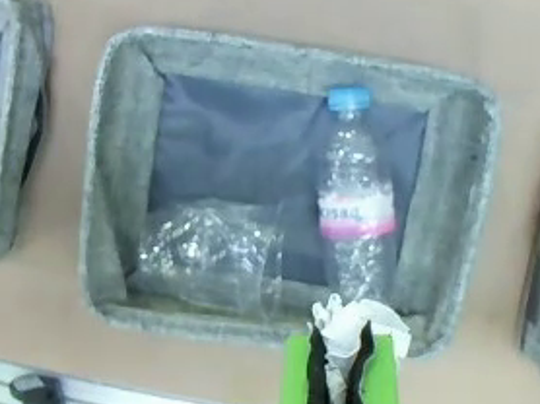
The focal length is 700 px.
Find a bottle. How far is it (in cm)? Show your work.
Pixel: (354, 183)
Endpoints: (319, 194), (393, 194)
Size in the image = 393 − 319 = 74 px
Real size ≈ 5.6 cm
Depth = focal length × real size / size in the image = 700 × 5.6 / 74 = 53.0 cm
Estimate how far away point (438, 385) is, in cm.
61.3
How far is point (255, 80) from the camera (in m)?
0.55
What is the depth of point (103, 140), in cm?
50.7
